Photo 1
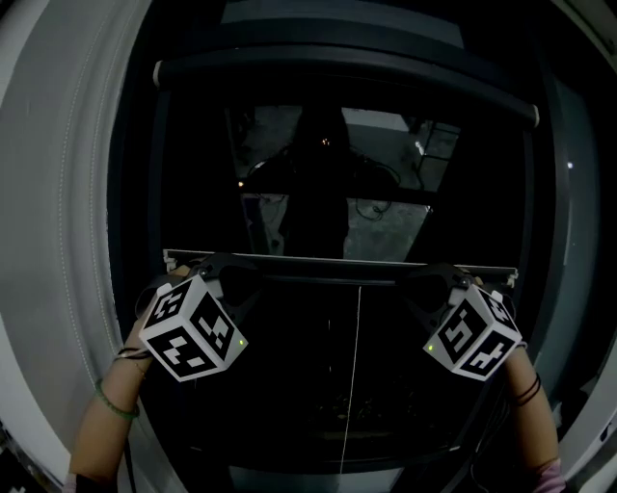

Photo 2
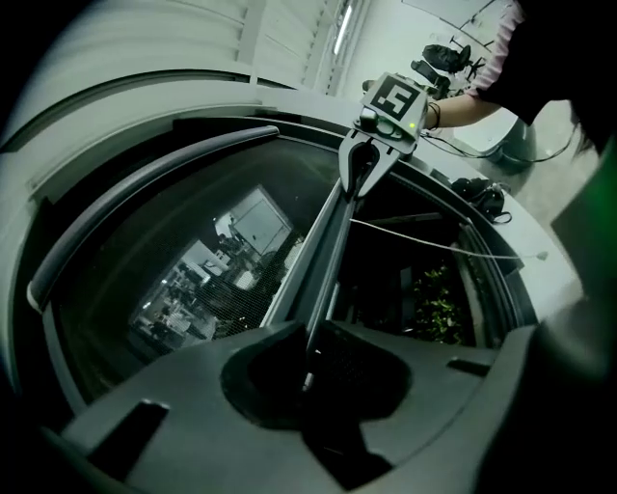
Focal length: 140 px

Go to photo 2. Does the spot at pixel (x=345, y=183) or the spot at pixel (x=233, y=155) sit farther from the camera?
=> The spot at pixel (x=233, y=155).
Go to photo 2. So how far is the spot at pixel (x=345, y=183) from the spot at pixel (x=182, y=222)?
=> 245 mm.
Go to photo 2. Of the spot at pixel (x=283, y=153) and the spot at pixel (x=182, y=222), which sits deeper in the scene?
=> The spot at pixel (x=283, y=153).
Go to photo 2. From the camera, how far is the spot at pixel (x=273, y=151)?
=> 334 mm.
